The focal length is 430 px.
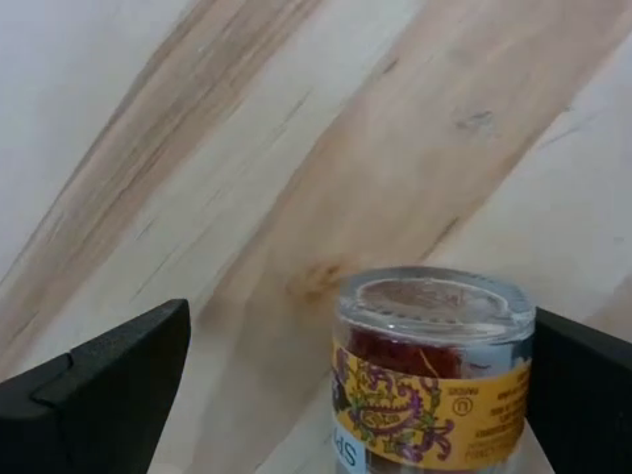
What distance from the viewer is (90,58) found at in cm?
9.8

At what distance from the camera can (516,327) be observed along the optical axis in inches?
3.29

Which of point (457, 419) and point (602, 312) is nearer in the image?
point (457, 419)

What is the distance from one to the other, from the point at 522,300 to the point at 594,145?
0.04m

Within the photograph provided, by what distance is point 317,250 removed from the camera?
0.11 m

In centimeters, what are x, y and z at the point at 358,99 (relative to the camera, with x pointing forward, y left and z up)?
(10.3, -1.0, 3.3)

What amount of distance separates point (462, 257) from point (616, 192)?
42mm

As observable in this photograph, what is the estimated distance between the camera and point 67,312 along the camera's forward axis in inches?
4.32

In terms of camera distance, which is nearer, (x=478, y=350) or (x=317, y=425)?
(x=478, y=350)

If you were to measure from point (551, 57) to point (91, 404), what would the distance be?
0.395 ft

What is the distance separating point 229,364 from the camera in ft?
0.38

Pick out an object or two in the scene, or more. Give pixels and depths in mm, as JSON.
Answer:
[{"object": "small spice jar", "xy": [428, 375], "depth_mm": 75}]

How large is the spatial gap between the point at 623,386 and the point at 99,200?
4.50 inches

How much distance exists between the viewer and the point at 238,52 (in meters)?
0.10

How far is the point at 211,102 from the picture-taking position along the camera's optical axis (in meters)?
0.10

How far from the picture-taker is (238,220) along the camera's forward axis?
10.7 centimetres

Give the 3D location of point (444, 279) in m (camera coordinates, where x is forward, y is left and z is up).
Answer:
(0.104, -0.031, -0.010)
